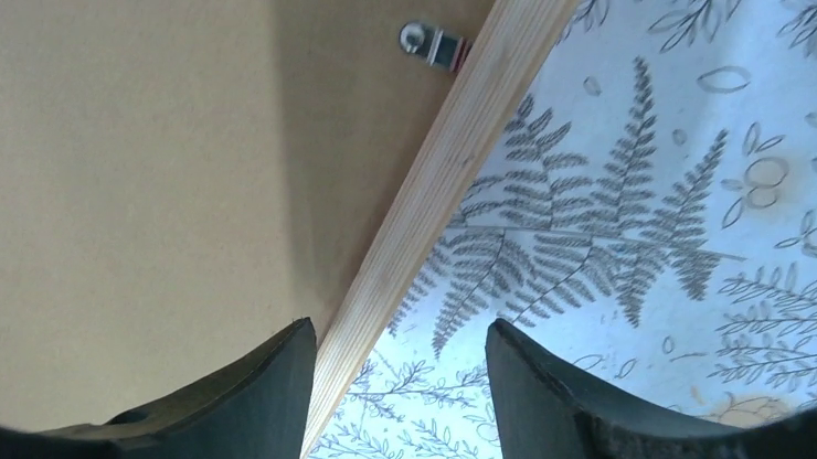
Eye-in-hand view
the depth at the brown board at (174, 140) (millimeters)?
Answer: 141 millimeters
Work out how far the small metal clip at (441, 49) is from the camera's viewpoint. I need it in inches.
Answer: 4.7 inches
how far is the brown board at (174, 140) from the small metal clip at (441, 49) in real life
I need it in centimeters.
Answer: 8.2 centimeters
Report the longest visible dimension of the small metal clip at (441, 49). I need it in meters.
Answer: 0.017 meters
